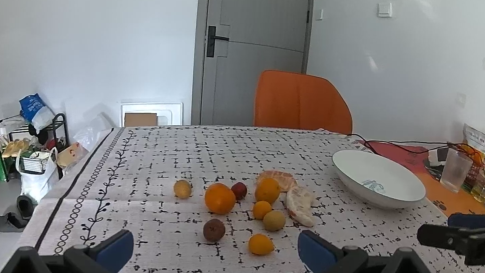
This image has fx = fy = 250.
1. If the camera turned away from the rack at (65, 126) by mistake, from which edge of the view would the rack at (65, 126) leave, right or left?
Left
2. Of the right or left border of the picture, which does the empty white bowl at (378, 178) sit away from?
Left
